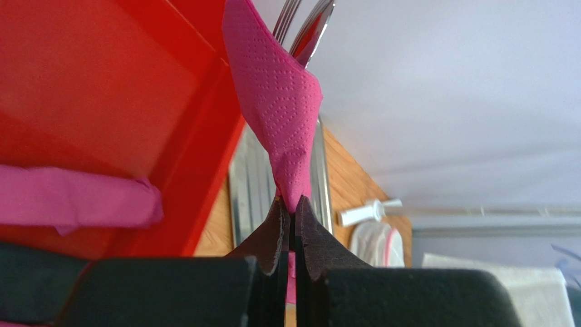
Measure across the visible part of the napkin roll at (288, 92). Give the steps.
True span ≈ 3.1 cm
Edges: (242, 114), (317, 80)
Apparent span = sqrt((317 - 242)^2 + (114 - 80)^2) = 82 px
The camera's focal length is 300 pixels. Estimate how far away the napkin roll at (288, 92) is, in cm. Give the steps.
Distance from the camera = focal length * true span / apparent span = 300 * 3.1 / 82 = 11.3 cm
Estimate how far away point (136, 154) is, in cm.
31.9
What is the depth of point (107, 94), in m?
0.305
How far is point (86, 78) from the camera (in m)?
0.291
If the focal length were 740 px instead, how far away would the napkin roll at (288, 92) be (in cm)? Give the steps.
Distance from the camera = focal length * true span / apparent span = 740 * 3.1 / 82 = 28.0 cm
